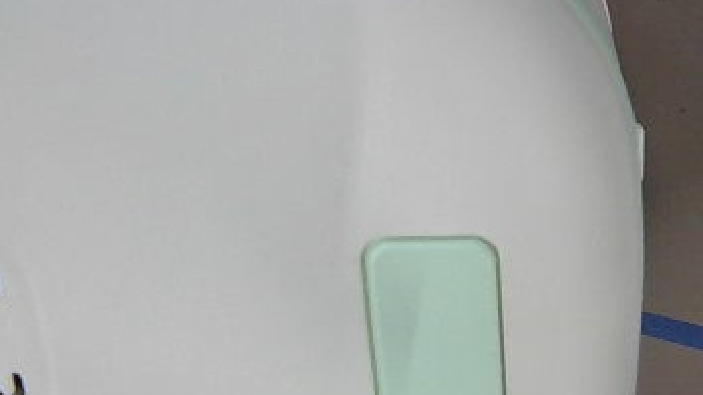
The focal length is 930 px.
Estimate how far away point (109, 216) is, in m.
0.179
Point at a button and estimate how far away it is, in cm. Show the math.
Pixel: (432, 287)
Opposite edges: (370, 342), (501, 336)
Span in pixels = √((501 − 370)² + (342 − 336)²) = 131 px
Actual span ≈ 2.5 cm
Depth = focal length × actual span / span in pixels = 930 × 2.5 / 131 = 17.7 cm
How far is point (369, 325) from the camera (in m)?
0.180
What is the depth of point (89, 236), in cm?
18.1
